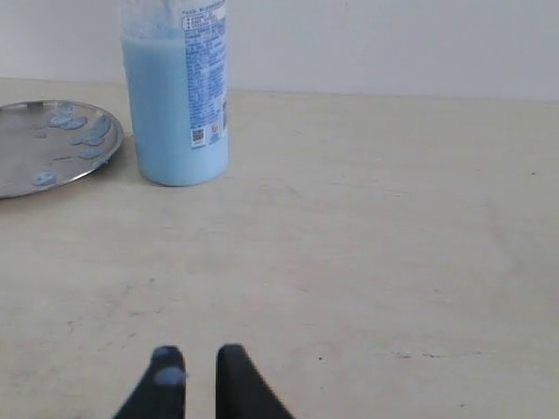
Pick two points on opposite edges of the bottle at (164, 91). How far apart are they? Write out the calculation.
True size ≈ 8.2 cm
Edges: (129, 92), (226, 90)
Size in the image = √((226 - 129)² + (92 - 90)²) = 97 px
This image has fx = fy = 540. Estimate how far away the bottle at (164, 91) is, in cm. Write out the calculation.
Depth = focal length · true size / size in the image = 540 · 8.2 / 97 = 45.6 cm
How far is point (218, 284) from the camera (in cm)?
38.5
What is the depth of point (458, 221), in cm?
42.8
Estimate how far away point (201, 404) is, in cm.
10.4
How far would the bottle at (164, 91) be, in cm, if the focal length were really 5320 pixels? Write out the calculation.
Depth = focal length · true size / size in the image = 5320 · 8.2 / 97 = 449.7 cm
